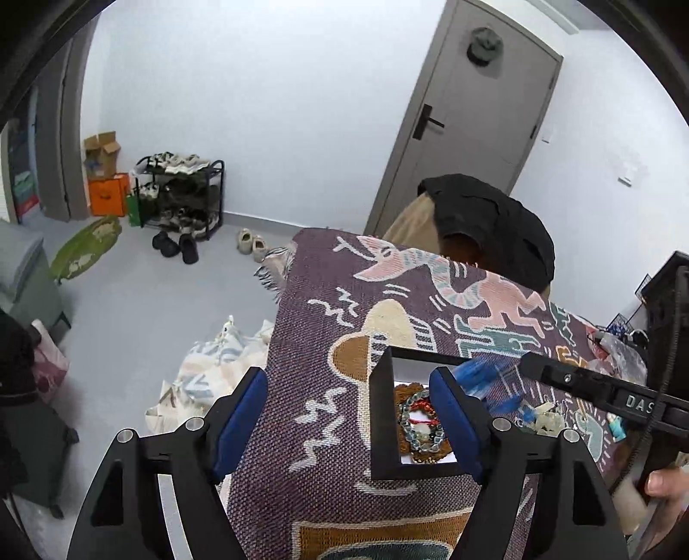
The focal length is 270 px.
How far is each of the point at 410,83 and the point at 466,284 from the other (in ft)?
4.462

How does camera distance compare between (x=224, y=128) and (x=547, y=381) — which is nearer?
(x=547, y=381)

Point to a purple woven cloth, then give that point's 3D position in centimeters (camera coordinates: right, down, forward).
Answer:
[327,353], at (-2.2, 5.9, 28.7)

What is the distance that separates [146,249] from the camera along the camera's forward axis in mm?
1319

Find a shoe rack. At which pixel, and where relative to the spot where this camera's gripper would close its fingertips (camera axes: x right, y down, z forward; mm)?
(183,196), offset (-1018, -678, 1209)

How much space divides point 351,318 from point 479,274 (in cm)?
29.5

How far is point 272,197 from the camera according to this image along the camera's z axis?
1611mm

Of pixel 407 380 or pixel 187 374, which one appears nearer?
pixel 407 380

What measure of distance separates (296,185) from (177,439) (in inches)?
67.17

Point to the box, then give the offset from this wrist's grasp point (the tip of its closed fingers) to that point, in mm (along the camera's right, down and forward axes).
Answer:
[381,413], offset (31, 65, 85)

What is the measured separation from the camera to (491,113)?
114.8 cm

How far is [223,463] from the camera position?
61 millimetres

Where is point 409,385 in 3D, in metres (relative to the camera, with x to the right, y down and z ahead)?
(0.067, 0.091, 0.266)

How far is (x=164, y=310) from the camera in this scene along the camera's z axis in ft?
3.567

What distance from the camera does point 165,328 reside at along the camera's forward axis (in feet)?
3.365

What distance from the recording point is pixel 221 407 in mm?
81

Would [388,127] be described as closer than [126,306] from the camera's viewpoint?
No

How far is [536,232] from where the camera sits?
62.5cm

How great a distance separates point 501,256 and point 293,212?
1.393m

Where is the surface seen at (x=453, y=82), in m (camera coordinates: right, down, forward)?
(0.615, -1.251, 1.055)

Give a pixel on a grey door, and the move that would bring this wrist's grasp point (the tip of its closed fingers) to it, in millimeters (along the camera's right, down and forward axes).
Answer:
(469, 112), offset (735, -1156, 1042)
